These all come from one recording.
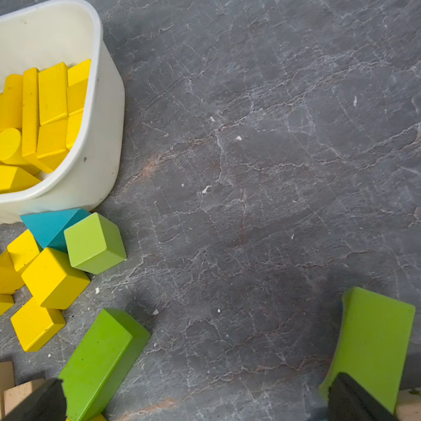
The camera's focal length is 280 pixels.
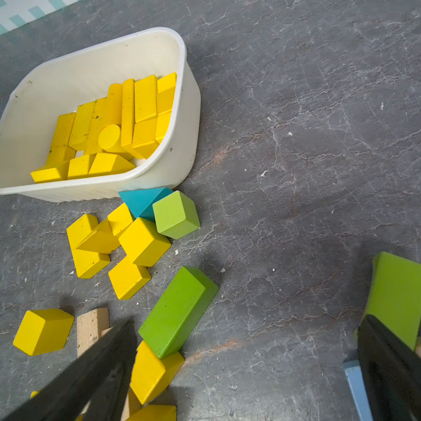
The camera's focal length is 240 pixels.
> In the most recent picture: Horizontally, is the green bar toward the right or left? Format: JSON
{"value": "right"}
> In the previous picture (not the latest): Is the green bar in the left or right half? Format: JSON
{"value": "left"}
